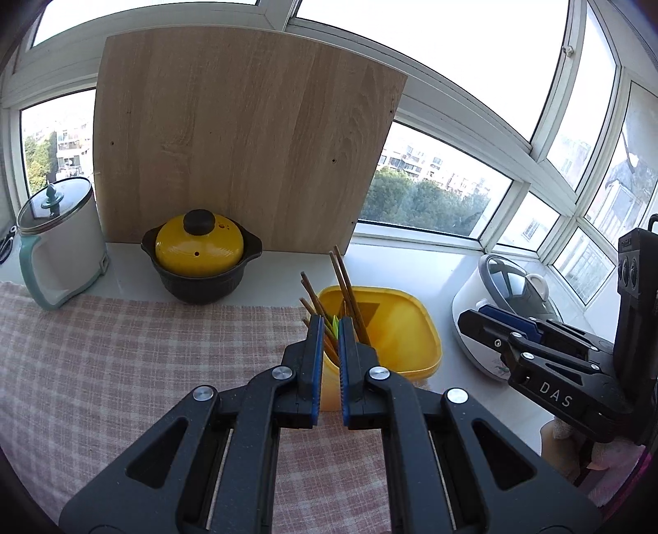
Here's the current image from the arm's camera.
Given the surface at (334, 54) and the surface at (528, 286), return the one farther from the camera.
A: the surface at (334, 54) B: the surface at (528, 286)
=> B
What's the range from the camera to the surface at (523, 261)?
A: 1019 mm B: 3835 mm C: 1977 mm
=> A
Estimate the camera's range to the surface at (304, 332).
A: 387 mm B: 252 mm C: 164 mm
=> A
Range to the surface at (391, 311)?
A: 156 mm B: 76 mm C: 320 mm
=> C
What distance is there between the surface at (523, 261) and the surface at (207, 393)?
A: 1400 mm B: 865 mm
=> A
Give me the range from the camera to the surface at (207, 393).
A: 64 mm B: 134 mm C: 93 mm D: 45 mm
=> A
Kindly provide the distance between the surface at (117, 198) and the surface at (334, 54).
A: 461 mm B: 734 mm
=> A
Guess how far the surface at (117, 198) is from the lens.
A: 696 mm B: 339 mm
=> B
